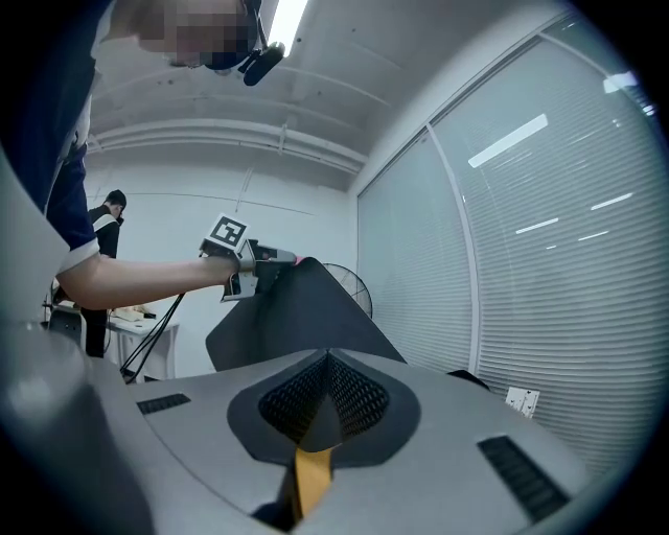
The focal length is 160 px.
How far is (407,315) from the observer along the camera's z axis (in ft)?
3.079

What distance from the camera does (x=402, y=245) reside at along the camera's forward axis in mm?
1047

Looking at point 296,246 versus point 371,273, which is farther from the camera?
point 296,246

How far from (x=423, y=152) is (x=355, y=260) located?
1126 millimetres

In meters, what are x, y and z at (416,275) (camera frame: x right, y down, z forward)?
(0.527, 0.013, 0.912)

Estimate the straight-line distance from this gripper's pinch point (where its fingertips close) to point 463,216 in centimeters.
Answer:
91.2

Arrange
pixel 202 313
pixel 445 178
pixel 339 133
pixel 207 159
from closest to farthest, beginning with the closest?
pixel 445 178
pixel 202 313
pixel 207 159
pixel 339 133

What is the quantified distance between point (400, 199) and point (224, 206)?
1.747 metres

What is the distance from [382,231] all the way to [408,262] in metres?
0.416

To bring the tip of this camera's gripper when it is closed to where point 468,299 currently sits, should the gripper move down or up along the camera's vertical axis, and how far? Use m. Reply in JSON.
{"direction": "down", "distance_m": 0.067}

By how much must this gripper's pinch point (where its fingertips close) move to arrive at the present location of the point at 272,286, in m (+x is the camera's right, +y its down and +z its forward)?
(-0.133, -0.021, 0.256)

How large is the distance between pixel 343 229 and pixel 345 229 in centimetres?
2.8

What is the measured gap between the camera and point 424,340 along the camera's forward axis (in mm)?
779

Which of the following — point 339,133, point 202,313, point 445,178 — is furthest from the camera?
point 339,133

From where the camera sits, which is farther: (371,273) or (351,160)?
(351,160)

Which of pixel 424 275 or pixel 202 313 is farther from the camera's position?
pixel 202 313

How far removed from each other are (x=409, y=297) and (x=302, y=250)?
1165mm

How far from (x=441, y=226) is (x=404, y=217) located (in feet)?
1.082

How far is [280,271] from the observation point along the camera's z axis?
1.216 feet

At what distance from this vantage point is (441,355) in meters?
0.660

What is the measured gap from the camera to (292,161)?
1.868 meters

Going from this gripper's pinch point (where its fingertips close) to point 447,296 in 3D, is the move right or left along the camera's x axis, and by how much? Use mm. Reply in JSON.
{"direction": "right", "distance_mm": 600}

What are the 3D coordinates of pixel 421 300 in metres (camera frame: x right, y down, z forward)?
(0.529, 0.160, 0.849)

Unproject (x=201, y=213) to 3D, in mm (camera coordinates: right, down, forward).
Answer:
(-1394, -640, 1359)

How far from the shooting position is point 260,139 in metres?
1.303

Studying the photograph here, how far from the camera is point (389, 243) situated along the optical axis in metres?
1.184

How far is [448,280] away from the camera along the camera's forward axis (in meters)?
0.702
